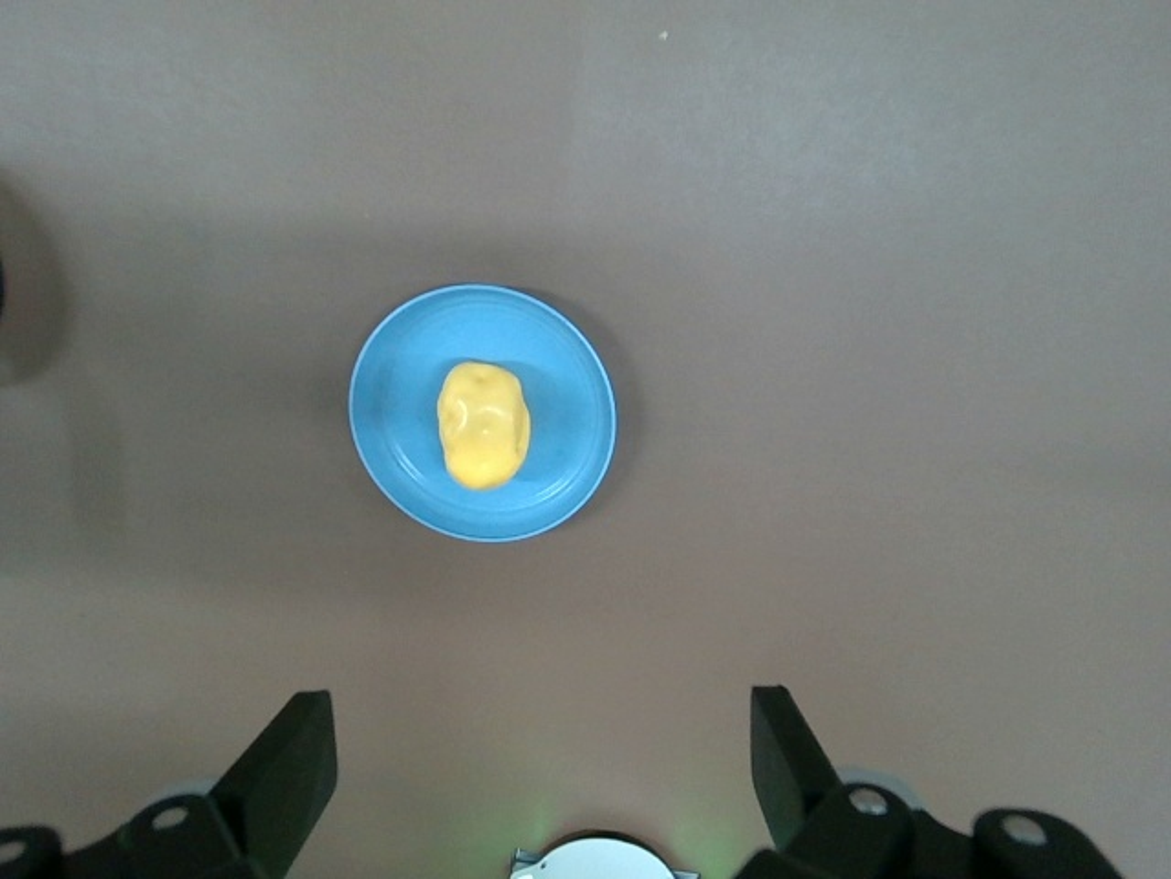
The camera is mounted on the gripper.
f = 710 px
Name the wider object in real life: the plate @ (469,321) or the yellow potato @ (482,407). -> plate
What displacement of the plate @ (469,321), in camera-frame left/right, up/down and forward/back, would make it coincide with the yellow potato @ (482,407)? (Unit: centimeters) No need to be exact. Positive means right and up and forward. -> [+1, -6, -3]
